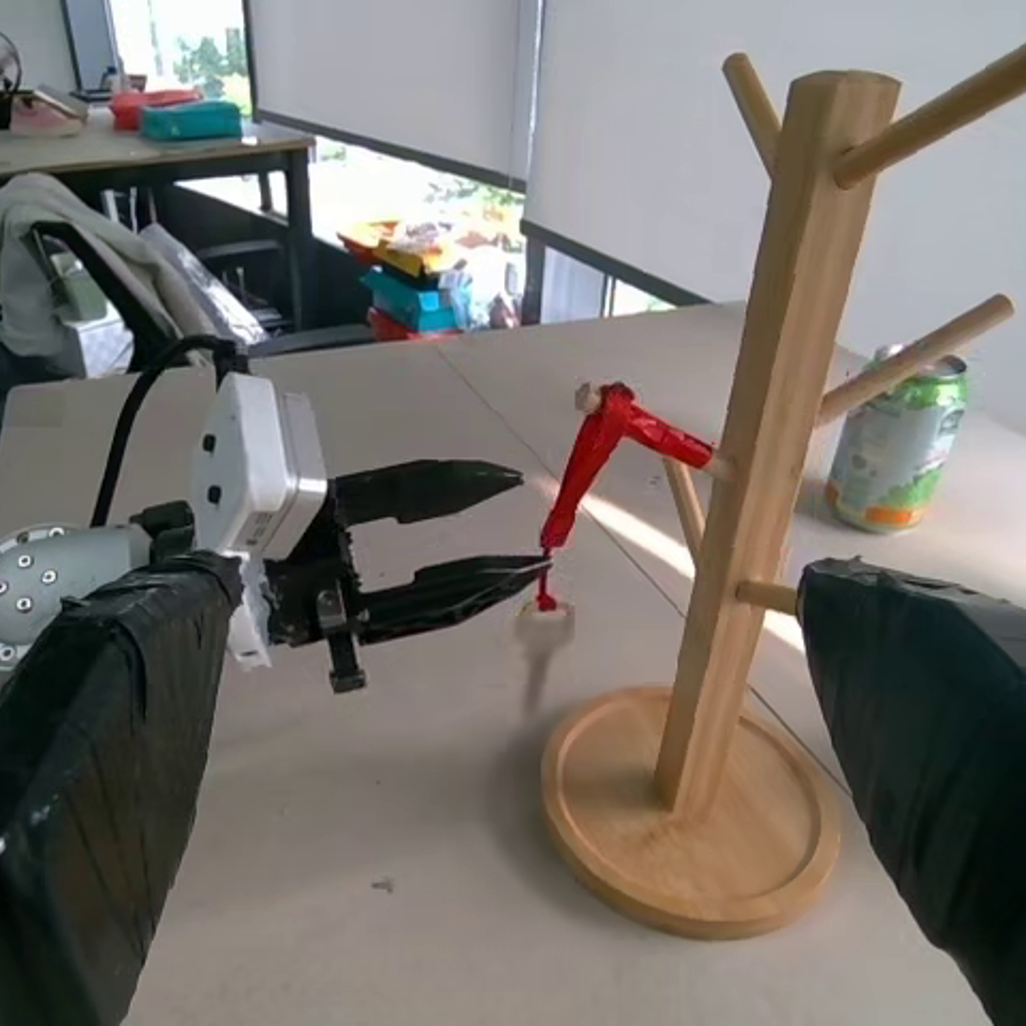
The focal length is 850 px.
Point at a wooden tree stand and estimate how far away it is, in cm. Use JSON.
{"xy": [687, 811], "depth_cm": 35.4}
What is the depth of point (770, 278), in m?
0.26
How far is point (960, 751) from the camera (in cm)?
7.2
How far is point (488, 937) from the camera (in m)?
0.32
